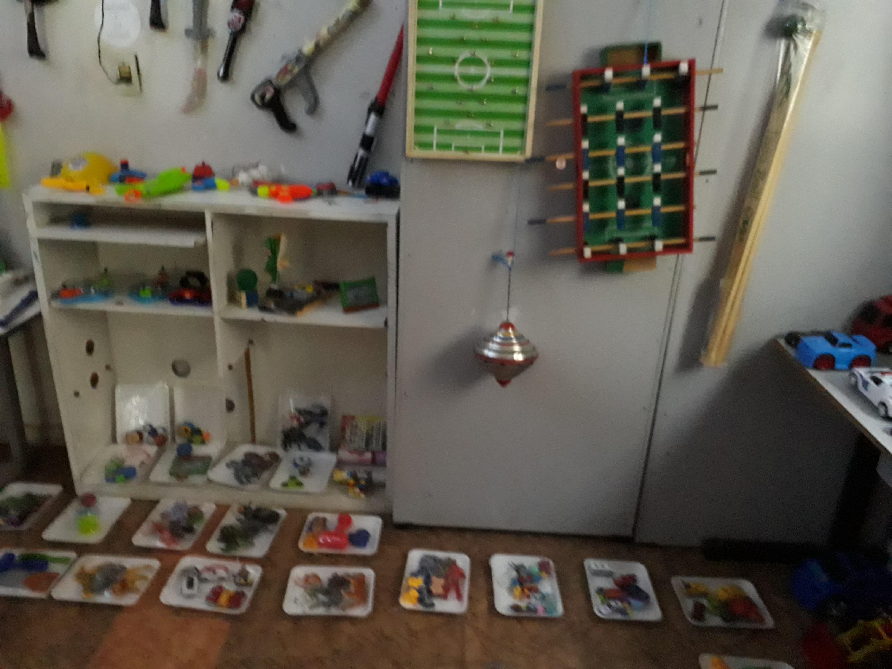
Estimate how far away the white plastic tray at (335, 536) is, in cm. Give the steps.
Endpoints: (302, 531), (380, 535)
Real size ≈ 24.0 cm
Size in the image = √((380 − 302)² + (535 − 531)²) = 78 px
Focal length ≈ 700 px
Distance = focal length × real size / size in the image = 700 × 24.0 / 78 = 215.4 cm
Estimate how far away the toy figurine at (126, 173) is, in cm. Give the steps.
Endpoints: (110, 176), (146, 176)
Real size ≈ 10.9 cm
Size in the image = 146 − 110 = 36 px
Distance = focal length × real size / size in the image = 700 × 10.9 / 36 = 211.9 cm
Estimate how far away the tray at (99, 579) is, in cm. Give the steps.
Endpoints: (51, 594), (159, 563)
Real size ≈ 30.8 cm
Size in the image = √((159 − 51)² + (594 − 563)²) = 112 px
Distance = focal length × real size / size in the image = 700 × 30.8 / 112 = 192.5 cm
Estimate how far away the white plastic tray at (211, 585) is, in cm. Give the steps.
Endpoints: (169, 578), (255, 590)
Real size ≈ 24.2 cm
Size in the image = √((255 − 169)² + (590 − 578)²) = 87 px
Distance = focal length × real size / size in the image = 700 × 24.2 / 87 = 194.7 cm
